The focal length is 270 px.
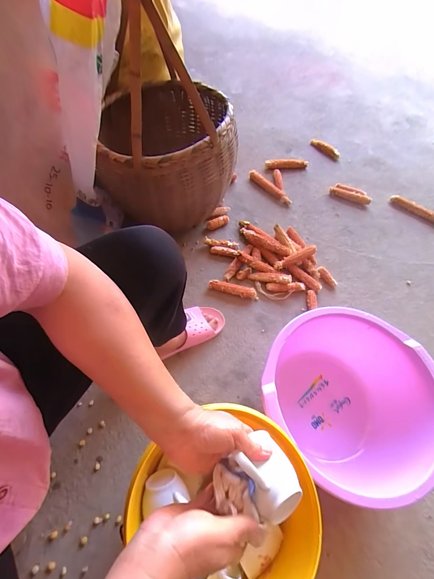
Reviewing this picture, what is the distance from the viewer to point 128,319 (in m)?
0.299

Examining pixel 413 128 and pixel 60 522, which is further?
pixel 413 128

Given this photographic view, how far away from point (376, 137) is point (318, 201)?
591 millimetres

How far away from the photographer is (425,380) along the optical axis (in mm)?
609

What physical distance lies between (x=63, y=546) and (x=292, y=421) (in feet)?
1.740

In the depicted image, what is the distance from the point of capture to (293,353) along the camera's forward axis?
73.2cm

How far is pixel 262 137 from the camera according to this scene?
1.246 m

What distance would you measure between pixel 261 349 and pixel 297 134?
3.469 ft

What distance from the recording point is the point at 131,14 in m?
0.501

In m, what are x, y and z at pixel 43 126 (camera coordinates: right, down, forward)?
(-0.355, -0.333, 0.563)

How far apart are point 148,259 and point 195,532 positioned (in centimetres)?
28.7

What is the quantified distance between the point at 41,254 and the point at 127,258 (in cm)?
11.7

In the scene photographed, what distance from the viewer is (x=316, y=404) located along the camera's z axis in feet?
2.275

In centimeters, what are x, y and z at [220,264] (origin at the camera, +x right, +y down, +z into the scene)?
(1.1, -8.0, 87.3)

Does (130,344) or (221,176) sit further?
(221,176)

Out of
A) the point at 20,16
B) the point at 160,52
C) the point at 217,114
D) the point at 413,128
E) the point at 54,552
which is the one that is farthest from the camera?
the point at 413,128

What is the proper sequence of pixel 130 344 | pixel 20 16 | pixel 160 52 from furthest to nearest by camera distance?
1. pixel 160 52
2. pixel 20 16
3. pixel 130 344

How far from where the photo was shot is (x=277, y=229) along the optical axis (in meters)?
0.899

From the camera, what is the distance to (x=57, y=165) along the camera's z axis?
63.9 cm

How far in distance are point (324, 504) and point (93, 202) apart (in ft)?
2.762

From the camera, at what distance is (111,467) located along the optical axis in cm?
59.6

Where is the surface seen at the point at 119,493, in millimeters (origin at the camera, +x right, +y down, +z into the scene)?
(-204, 426, 575)

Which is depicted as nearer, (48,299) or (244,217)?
(48,299)
